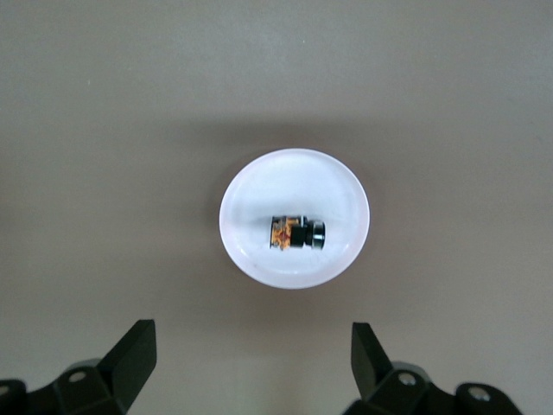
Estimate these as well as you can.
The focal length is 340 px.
- What's the depth of the point at (253, 258) in this frame, in centimeters? Roughly is fine.
- It's about 44 centimetres away.
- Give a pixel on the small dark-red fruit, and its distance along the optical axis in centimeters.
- I don't see a small dark-red fruit.
- What's the z-distance of the point at (181, 28) from the camera, in centimeters? Roughly is fine.
- 36 centimetres or so.
- Is there a plate in this image?
- yes
